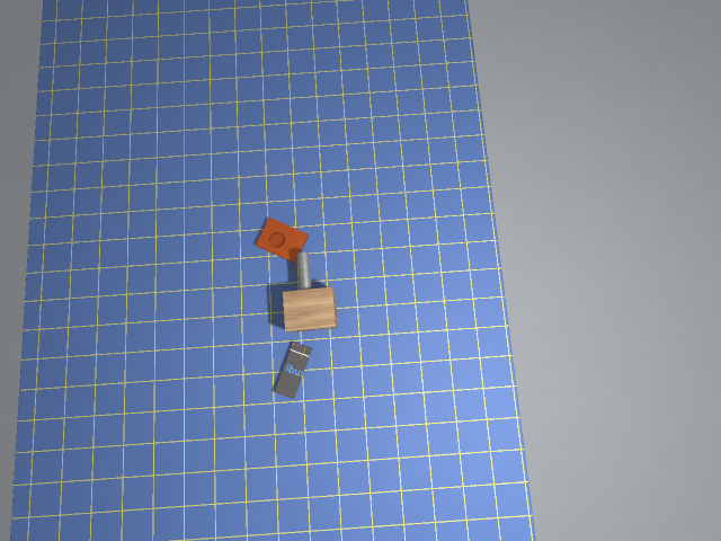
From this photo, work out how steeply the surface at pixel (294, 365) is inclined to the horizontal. 0 degrees
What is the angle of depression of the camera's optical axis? 81 degrees
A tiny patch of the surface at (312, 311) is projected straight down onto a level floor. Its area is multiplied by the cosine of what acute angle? 0 degrees
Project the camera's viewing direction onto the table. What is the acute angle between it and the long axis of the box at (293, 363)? 23 degrees
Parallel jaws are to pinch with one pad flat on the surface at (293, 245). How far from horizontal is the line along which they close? 89 degrees
